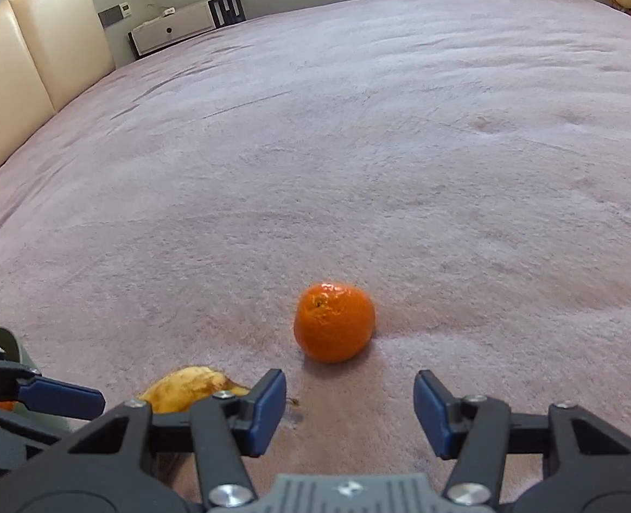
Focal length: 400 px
pixel (377, 297) z-depth (centimetres) = 25.9
farther one between pixel (486, 32) and pixel (416, 130) = pixel (486, 32)
pixel (352, 467) distance from viewpoint (centimetres) = 18.4
pixel (203, 42) distance from viewpoint (centimetres) = 128.3
